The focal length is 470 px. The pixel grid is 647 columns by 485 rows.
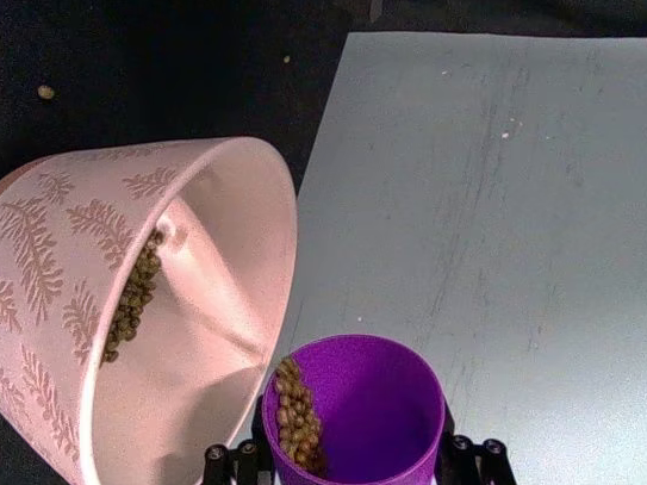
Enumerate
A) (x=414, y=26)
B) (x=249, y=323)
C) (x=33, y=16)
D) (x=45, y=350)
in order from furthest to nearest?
(x=414, y=26) → (x=249, y=323) → (x=33, y=16) → (x=45, y=350)

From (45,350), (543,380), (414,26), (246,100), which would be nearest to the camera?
(45,350)

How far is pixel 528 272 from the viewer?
0.665 meters

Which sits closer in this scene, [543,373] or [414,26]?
[543,373]

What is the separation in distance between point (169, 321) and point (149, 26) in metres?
0.137

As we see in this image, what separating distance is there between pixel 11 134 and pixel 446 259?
24.01 inches

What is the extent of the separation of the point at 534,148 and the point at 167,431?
668 millimetres

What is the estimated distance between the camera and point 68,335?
0.111 m

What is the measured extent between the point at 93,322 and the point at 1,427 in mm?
121

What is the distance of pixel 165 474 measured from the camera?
0.567 ft

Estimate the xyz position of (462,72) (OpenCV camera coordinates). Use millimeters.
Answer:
(222, -271, 744)

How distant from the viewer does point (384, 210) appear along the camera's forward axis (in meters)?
0.725

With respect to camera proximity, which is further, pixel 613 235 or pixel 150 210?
pixel 613 235

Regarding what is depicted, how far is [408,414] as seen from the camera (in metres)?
0.156

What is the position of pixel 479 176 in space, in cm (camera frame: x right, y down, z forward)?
(23.4, -9.9, 70.6)

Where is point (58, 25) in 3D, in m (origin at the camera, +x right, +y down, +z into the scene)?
(-0.094, -0.078, 0.164)

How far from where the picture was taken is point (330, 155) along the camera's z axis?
30.03 inches

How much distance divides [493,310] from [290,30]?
19.17 inches

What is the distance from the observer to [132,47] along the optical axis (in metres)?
0.200

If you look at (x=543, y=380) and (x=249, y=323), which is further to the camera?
(x=543, y=380)

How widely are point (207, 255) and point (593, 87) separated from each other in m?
0.700

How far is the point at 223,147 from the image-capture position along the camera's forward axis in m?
0.141

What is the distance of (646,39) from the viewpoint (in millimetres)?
696
